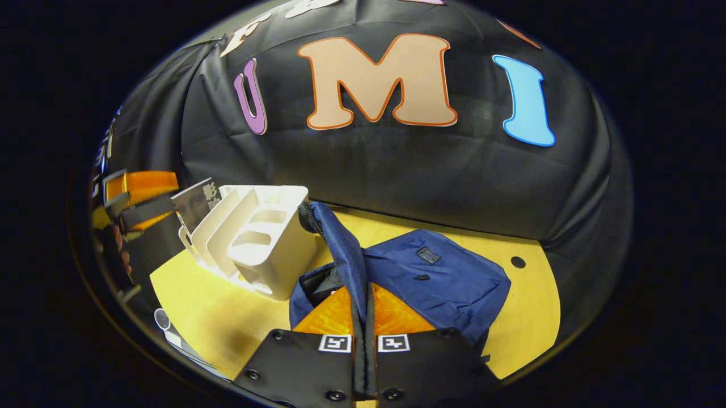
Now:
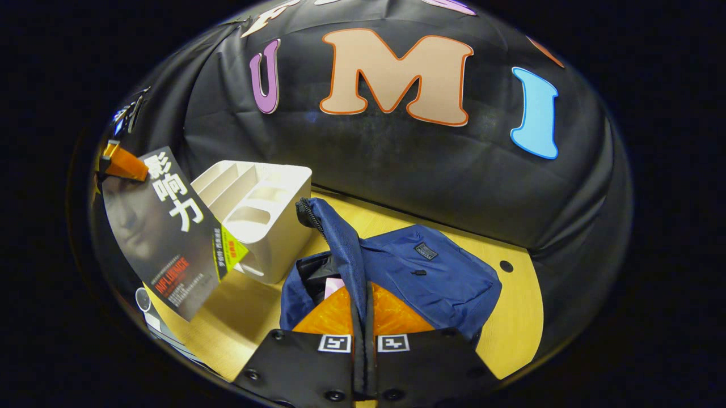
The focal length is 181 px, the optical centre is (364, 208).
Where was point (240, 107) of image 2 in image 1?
[233, 130]
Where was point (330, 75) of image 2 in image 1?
[311, 89]
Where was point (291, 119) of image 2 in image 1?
[283, 138]
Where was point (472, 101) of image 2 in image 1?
[458, 97]
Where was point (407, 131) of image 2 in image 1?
[397, 137]
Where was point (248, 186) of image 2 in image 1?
[249, 209]
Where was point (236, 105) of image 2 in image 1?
[229, 128]
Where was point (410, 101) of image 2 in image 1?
[396, 106]
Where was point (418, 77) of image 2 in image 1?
[399, 80]
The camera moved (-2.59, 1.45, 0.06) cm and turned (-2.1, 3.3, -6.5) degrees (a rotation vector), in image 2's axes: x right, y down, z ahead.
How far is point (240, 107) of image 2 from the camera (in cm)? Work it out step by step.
Same point in image 1: (233, 130)
Lens distortion: too large to triangulate
Depth: about 45.8 cm
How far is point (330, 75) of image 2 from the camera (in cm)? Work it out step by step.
Same point in image 1: (311, 89)
Lens distortion: too large to triangulate
Depth: about 33.4 cm
